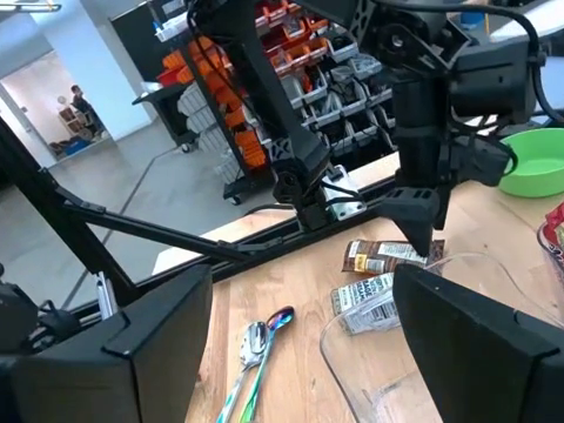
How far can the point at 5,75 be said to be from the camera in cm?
448.9

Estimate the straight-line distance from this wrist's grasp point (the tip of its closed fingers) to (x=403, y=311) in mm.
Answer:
29

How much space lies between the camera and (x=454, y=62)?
0.361 m

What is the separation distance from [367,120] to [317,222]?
1723mm

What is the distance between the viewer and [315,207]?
2.016 feet

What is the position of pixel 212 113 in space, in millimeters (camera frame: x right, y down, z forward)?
(-471, -658, 2521)

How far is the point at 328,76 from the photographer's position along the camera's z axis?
208.5 centimetres

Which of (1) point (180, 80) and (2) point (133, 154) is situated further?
(2) point (133, 154)

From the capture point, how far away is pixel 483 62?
350 mm

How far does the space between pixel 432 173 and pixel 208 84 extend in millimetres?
2238

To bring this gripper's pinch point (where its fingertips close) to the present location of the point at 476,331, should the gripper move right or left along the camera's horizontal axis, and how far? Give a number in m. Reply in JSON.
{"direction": "right", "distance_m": 0.031}

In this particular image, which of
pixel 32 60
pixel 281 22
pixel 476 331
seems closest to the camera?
pixel 476 331

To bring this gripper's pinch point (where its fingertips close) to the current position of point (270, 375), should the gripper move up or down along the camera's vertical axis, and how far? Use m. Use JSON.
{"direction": "down", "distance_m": 0.178}

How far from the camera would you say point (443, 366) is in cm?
8.3

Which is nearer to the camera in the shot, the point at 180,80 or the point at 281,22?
the point at 281,22

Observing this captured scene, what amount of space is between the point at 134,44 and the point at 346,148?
283.8 centimetres

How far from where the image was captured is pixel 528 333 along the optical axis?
6.6 centimetres

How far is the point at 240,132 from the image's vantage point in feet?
8.618

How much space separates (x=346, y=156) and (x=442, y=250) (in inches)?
71.05

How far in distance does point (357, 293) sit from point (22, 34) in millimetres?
5537

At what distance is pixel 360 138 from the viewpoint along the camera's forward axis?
2.215m

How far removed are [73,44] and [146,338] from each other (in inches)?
220.41

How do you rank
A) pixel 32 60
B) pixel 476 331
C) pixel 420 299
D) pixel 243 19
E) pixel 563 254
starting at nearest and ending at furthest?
1. pixel 476 331
2. pixel 420 299
3. pixel 563 254
4. pixel 243 19
5. pixel 32 60

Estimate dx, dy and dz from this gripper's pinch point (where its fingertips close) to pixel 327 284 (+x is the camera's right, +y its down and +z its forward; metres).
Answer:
(0.058, 0.085, 0.431)

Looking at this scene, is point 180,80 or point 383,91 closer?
point 383,91

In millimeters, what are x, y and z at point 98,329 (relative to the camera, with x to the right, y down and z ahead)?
(-33, 21, 65)

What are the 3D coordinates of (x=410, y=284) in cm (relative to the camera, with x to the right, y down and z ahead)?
(3.2, 1.9, 9.7)
